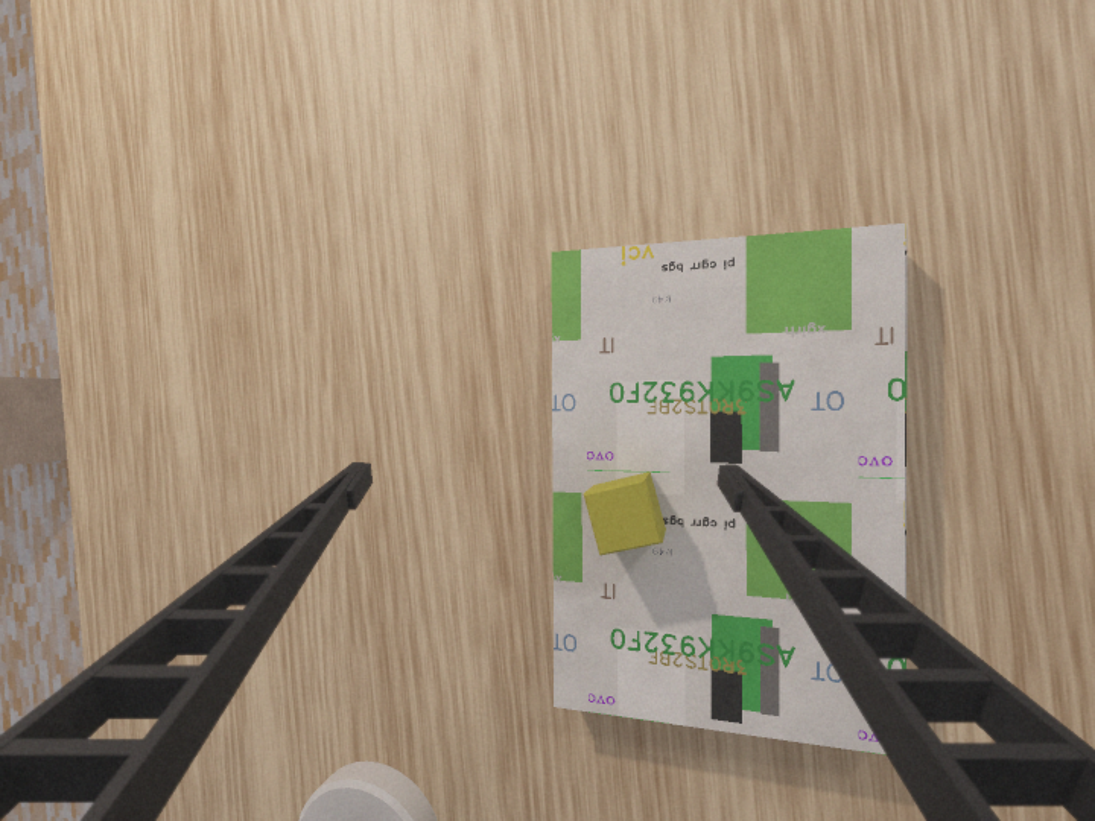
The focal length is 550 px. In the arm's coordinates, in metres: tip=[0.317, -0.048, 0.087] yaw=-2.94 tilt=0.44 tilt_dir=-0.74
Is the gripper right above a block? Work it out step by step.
Block: at (625, 514)
Spot straight below the gripper: (602, 447)
Gap right in the picture ≈ 0.016 m
Gap up in the picture ≈ -0.028 m
Picture right, in the arm's axes = (cos(yaw), sin(yaw)) = (cos(-2.94), sin(-2.94)) = (-0.980, -0.200)
Picture up, in the arm's axes = (-sin(yaw), cos(yaw)) = (0.200, -0.980)
Move = gap right · picture right + gap up · picture up = 0.016 · (-0.980, -0.200) + (-0.028) · (0.200, -0.980) = (-0.021, 0.024) m
Target = tip + move = (0.317, -0.048) + (-0.021, 0.024) = (0.296, -0.024) m
Distance to move = √((-0.021)² + 0.024²) = 0.032 m
Lined up (within 0.02 m)? 0.032 ≥ 0.02, so no
